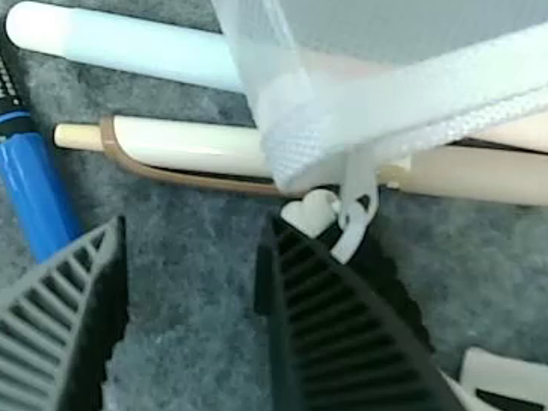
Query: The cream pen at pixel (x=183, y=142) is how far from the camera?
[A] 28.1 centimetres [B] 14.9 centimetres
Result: [B] 14.9 centimetres
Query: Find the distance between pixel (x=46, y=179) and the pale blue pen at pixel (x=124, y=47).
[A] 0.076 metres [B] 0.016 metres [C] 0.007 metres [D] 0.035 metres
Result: [D] 0.035 metres
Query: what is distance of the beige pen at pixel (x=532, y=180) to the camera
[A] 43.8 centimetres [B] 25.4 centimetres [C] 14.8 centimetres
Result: [C] 14.8 centimetres
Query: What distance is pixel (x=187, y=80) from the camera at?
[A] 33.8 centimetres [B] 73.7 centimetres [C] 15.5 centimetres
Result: [C] 15.5 centimetres
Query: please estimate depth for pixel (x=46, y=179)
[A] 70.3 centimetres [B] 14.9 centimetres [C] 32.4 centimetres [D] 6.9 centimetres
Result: [B] 14.9 centimetres
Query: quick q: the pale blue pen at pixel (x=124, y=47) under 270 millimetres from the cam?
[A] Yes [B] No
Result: [A] Yes
